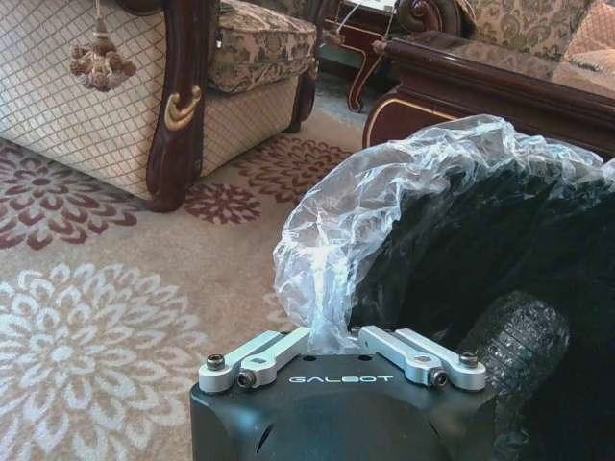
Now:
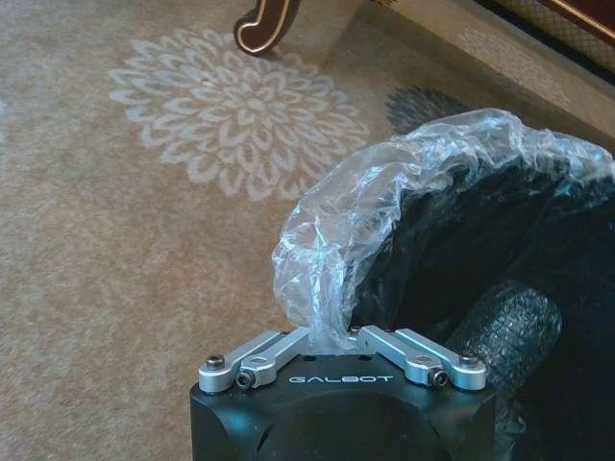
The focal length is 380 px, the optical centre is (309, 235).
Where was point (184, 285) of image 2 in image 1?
out of view
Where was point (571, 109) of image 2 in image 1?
out of view
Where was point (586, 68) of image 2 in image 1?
out of view
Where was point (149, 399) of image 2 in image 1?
out of view
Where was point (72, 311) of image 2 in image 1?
out of view
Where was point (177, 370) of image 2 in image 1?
out of view
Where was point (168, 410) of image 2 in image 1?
out of view
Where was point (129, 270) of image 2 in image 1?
out of view
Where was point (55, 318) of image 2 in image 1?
out of view
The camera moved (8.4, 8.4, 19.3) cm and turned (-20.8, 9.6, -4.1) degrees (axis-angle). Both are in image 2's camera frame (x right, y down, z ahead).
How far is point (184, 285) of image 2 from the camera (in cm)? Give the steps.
In image 1: out of view, so can't triangulate
Estimated depth: about 44.5 cm
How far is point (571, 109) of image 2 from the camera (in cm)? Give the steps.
In image 1: out of view, so can't triangulate
Estimated depth: about 130.3 cm
